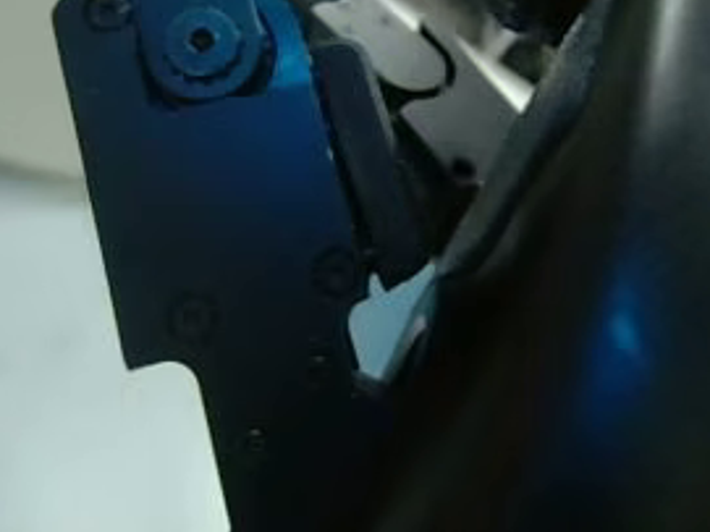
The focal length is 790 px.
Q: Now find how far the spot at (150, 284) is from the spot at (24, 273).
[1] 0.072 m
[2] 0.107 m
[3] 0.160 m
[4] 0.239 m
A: 3
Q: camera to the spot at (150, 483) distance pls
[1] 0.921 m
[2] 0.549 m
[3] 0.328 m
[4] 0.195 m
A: 4
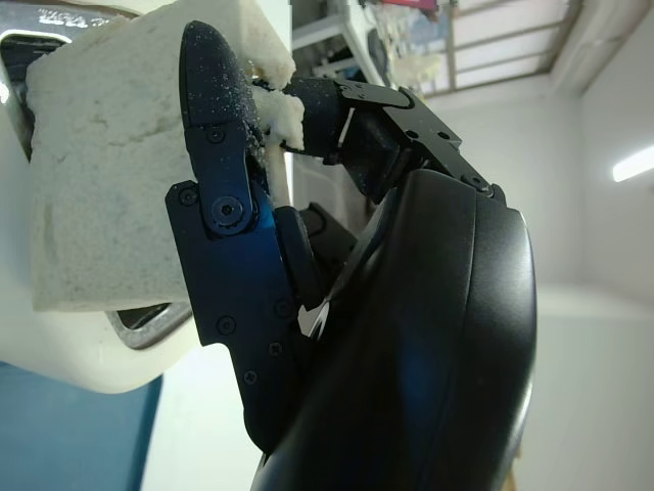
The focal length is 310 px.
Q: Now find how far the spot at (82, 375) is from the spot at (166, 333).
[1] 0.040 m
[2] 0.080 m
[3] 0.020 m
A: 1
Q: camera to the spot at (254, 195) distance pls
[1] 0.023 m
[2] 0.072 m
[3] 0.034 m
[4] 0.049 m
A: 2
